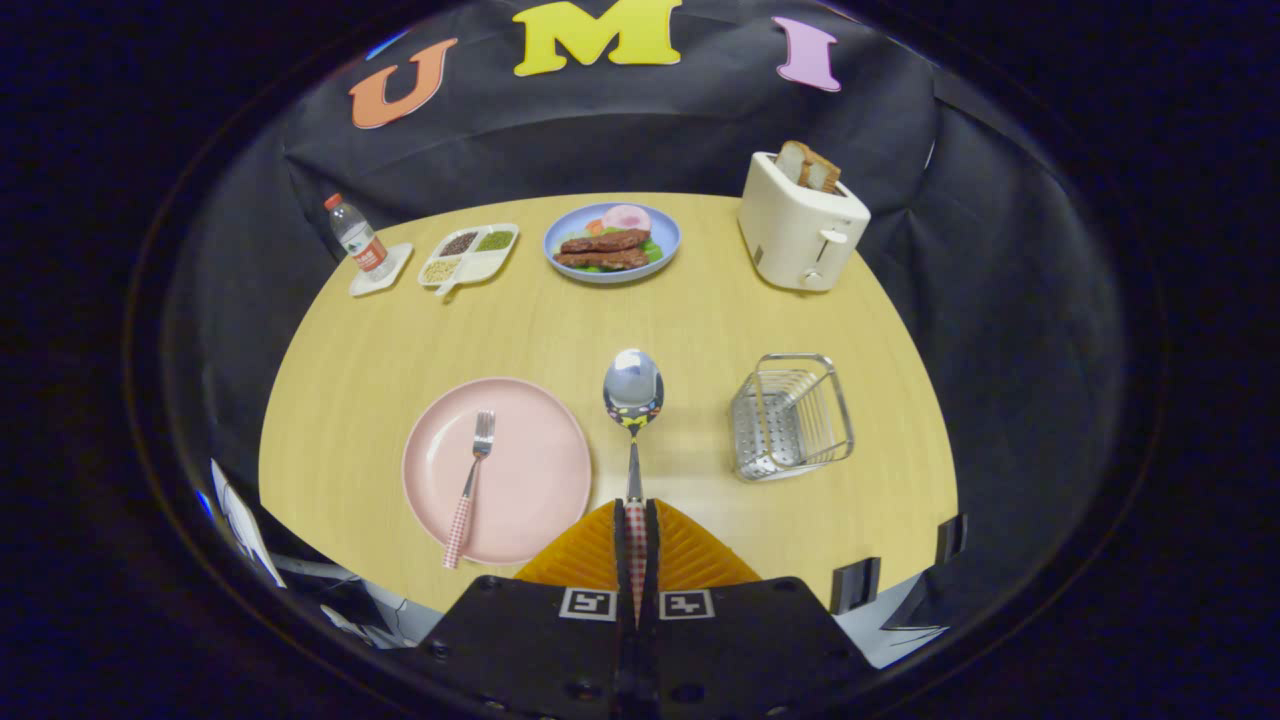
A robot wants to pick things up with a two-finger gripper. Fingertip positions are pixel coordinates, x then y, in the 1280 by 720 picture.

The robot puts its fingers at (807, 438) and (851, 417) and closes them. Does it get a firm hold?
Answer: Yes

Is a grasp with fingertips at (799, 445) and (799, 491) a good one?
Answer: Yes

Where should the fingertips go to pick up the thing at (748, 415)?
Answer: [[768, 496], [783, 445]]

